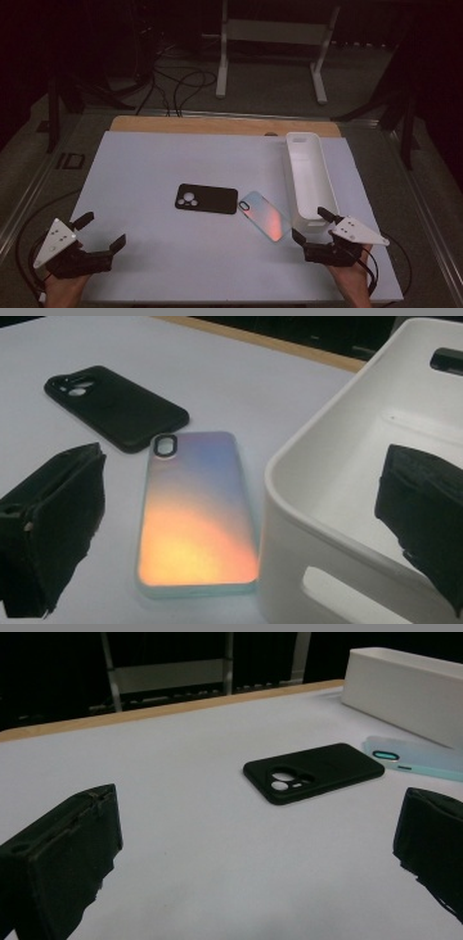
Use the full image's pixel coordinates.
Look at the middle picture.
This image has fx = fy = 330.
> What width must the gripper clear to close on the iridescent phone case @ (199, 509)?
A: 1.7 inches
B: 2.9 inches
B
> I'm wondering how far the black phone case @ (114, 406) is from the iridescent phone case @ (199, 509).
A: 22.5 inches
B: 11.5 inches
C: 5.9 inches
C
